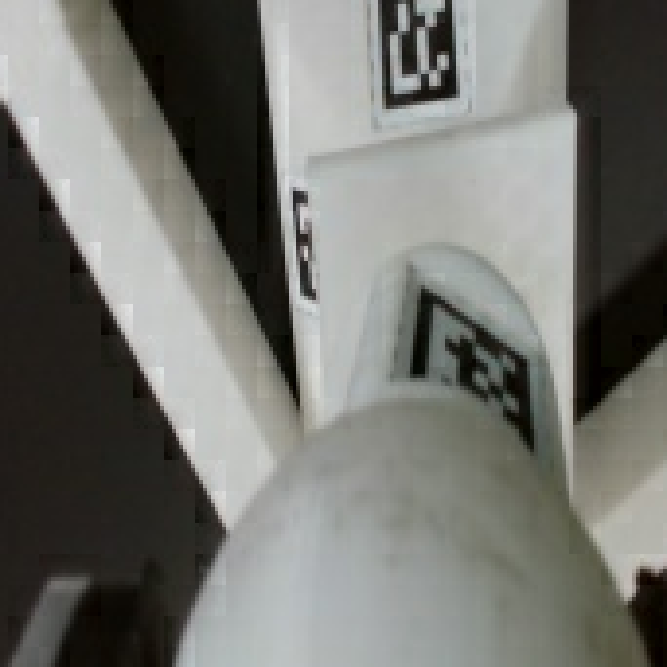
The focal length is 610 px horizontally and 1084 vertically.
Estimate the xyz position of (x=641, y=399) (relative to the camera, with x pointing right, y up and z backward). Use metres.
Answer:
(0.100, -0.012, -0.198)

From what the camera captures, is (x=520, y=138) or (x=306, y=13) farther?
(x=306, y=13)

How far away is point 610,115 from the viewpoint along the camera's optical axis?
18.7 cm

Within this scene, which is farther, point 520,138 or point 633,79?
point 633,79

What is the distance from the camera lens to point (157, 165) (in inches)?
6.91

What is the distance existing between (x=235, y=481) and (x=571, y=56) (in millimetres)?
124

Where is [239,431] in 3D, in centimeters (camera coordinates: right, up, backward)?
(-2.7, -1.6, -18.1)

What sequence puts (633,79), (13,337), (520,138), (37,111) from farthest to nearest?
1. (13,337)
2. (633,79)
3. (37,111)
4. (520,138)

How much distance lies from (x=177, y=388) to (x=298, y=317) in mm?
38

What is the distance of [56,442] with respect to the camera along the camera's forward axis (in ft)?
0.718

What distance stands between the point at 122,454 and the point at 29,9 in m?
0.096

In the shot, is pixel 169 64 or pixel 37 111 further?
pixel 169 64

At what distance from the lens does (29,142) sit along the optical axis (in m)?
0.160

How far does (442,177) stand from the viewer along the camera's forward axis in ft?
0.440

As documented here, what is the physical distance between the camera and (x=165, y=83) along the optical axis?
18.8 centimetres

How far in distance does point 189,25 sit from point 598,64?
0.124m

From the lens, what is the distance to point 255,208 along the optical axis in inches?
7.75

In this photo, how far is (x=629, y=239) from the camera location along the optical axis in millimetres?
196

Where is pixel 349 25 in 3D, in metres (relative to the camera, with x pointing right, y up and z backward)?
(0.004, 0.048, -0.168)

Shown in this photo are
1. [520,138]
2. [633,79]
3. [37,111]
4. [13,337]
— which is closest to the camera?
[520,138]

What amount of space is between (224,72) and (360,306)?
0.072 metres

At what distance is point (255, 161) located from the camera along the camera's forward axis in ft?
0.634

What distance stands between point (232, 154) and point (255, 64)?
0.058 ft
